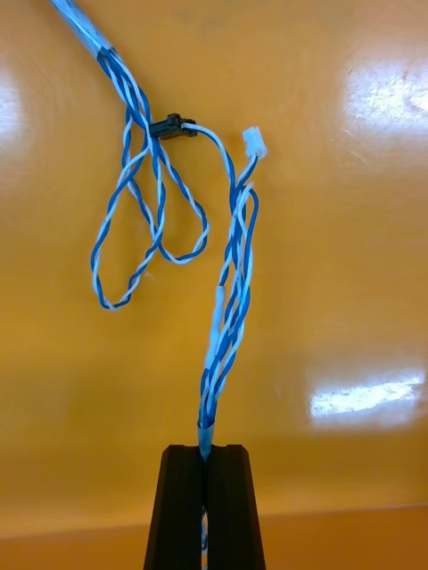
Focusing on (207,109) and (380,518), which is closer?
(207,109)

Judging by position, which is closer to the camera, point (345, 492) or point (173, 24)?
point (173, 24)

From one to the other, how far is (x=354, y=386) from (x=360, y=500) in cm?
6.8

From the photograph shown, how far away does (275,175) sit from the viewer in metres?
0.112

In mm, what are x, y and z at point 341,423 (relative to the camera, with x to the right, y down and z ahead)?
(58, 59, 149)

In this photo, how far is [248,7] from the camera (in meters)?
0.096

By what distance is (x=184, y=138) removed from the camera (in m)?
0.106

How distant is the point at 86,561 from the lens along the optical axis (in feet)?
0.495

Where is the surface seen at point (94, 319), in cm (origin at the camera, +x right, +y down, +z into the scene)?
(-4.0, 1.2, 12.4)

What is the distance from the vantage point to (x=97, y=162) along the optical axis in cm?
10.7

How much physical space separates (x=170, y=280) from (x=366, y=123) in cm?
8.0

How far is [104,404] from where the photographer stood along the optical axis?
0.137 meters

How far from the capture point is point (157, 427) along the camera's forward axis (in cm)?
14.2

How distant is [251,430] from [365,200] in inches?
3.94

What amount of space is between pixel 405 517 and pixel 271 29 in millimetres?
211

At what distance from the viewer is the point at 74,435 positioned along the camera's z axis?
14.1 centimetres

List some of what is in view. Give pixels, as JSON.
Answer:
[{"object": "blue-white cable", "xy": [224, 312]}]
